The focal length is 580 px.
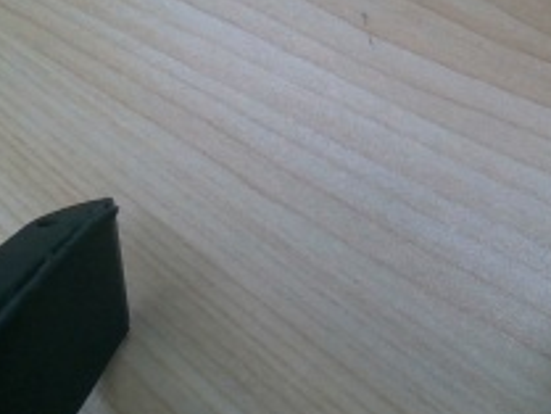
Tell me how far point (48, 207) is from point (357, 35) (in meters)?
0.072

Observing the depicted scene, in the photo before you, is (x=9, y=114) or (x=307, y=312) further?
(x=9, y=114)

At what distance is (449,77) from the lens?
117 millimetres

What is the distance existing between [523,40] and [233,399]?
0.307ft

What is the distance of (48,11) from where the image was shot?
0.134 meters

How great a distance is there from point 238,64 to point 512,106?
58 millimetres

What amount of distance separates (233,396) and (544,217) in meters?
0.064

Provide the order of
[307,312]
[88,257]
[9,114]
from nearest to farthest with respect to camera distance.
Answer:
[88,257] < [307,312] < [9,114]

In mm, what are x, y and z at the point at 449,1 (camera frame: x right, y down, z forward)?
(40, -47, 125)

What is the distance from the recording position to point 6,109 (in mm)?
123

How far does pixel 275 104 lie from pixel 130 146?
3.0 cm

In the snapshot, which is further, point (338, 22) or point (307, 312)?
point (338, 22)

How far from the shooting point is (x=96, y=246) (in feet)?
0.259

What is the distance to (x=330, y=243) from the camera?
0.104 metres

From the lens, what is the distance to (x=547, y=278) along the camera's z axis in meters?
0.098

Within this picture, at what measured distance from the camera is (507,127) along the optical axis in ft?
0.362

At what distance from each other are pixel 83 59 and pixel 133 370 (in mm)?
68

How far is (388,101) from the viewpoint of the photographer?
0.116 meters

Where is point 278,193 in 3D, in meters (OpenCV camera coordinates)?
(0.001, -0.003, 0.110)

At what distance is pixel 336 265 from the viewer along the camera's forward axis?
0.103m

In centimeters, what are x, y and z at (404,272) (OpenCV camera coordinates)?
(2.3, 1.2, 10.1)

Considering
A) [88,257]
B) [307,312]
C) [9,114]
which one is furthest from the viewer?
[9,114]

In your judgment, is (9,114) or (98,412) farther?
(9,114)
